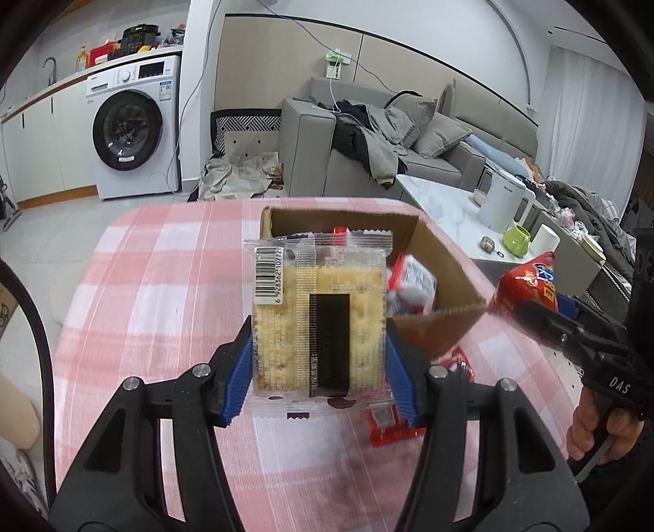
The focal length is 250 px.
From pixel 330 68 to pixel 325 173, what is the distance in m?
1.520

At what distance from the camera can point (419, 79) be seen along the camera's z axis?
7.384 ft

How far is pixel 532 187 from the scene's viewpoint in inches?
50.21

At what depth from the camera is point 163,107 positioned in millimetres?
1293

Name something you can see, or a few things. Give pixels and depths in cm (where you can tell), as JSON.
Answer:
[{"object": "washing machine", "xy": [133, 127], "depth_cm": 136.3}, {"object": "clear cracker packet", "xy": [319, 311]}, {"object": "chip bag", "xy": [527, 287]}, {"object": "pink checked cloth", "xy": [164, 287], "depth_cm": 35.7}, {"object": "grey sofa", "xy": [417, 167], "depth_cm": 183.6}, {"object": "white kettle", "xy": [505, 201], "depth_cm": 97.5}]

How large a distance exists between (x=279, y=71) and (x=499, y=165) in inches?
102.69

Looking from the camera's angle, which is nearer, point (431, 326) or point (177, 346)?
point (431, 326)

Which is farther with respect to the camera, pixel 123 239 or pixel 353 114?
pixel 353 114

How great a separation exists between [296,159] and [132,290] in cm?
130.7

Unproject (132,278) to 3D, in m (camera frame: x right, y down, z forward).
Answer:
(-0.337, 0.037, 0.353)

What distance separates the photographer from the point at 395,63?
211.0 centimetres

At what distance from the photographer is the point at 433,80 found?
226.5cm

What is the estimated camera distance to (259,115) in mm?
2252

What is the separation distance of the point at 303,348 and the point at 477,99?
3.687 m

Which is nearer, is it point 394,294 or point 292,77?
point 394,294

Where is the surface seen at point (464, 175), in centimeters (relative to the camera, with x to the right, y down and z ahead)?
(135.8, -77.9, 203.0)

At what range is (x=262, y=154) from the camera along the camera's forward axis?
2509 mm

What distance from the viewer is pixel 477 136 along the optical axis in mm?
2571
